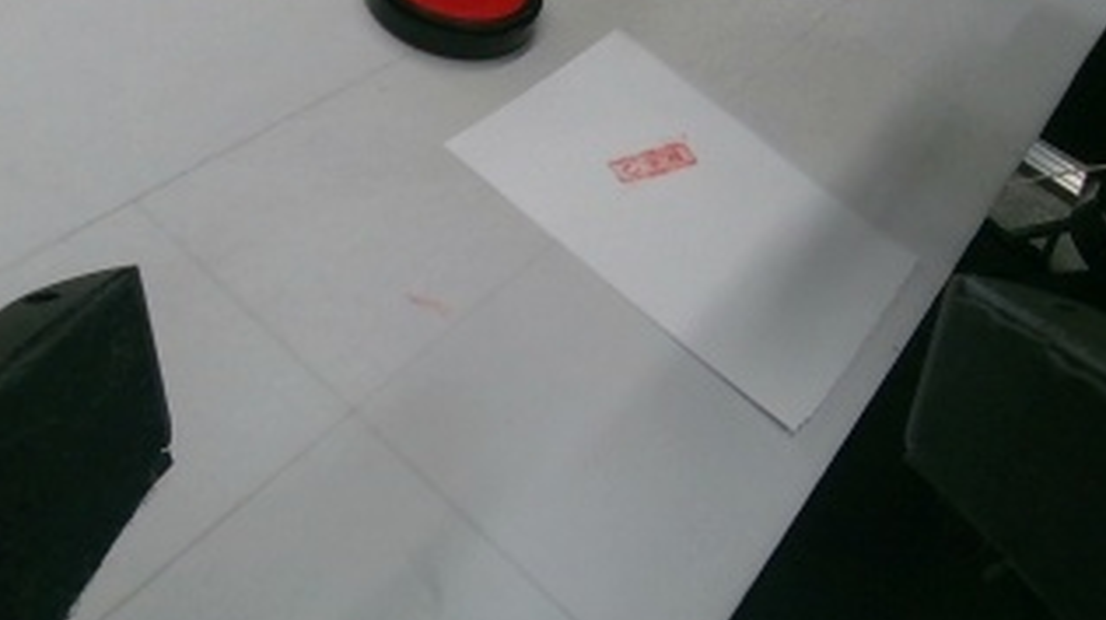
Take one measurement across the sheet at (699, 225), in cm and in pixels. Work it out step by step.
Physical span ≈ 14.7 cm
Opposite edges: (526, 92), (856, 346)
Span in pixels = √((856 − 526)² + (346 − 92)²) = 416 px
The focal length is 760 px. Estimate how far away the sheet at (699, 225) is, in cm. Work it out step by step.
Depth = focal length × physical span ÷ span in pixels = 760 × 14.7 ÷ 416 = 26.9 cm
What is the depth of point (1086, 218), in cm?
78.3
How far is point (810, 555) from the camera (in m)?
0.223
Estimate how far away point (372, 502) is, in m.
0.190
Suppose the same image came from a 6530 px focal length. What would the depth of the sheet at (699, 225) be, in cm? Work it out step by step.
Depth = focal length × physical span ÷ span in pixels = 6530 × 14.7 ÷ 416 = 230.7 cm
